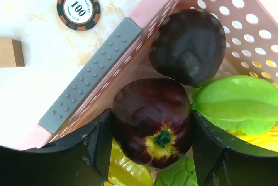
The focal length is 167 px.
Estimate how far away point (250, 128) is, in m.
0.15
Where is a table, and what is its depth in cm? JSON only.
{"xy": [31, 89], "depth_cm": 16.8}
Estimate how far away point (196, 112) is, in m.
0.14
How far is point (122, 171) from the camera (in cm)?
14.6
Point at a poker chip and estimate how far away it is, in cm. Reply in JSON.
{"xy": [78, 11], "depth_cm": 15.8}
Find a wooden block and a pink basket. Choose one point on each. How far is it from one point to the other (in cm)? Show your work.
Wooden block: pixel (2, 52), depth ≈ 14.7 cm
Pink basket: pixel (263, 42), depth ≈ 12.2 cm
Offset across the image ≈ 21.6 cm
Depth offset = 14.7 − 12.2 = 2.5 cm
Total distance = √(offset across the image² + depth offset²) = √(21.6² + 2.5²) = 21.7 cm
